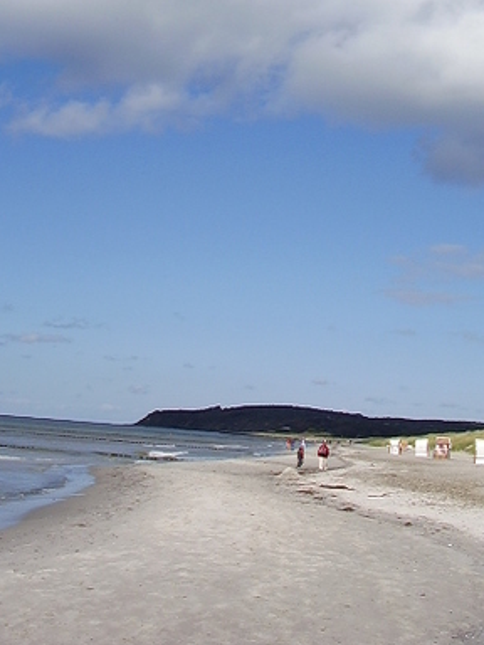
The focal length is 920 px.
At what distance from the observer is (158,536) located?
16122 mm

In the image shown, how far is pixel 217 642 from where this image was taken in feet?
29.4

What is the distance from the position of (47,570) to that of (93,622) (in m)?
3.15

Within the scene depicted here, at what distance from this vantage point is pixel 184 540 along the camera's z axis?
1567 cm

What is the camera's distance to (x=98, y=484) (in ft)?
105

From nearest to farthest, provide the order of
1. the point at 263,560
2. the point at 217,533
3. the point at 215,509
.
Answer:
the point at 263,560 → the point at 217,533 → the point at 215,509

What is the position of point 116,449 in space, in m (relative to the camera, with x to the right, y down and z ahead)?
(-10.05, 10.27, 74.56)

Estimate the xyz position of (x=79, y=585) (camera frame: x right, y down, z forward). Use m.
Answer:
(-2.03, 3.30, 11.54)

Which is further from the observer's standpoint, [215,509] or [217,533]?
[215,509]

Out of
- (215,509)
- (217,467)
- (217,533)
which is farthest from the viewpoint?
(217,467)

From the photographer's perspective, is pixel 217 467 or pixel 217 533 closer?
pixel 217 533

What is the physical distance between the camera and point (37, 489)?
29566 millimetres

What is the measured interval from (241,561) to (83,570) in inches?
90.9

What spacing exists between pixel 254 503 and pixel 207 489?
5.39 meters

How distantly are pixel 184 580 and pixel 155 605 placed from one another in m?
1.51

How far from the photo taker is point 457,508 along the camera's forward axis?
2222 cm

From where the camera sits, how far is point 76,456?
188 feet

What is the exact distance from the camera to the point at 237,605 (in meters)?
10.5

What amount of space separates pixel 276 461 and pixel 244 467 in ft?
37.7

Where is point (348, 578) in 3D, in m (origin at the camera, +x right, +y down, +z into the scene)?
(1.44, 3.48, 12.29)

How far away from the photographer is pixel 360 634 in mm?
9348

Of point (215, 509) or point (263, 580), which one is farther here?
point (215, 509)

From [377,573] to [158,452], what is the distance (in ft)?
193
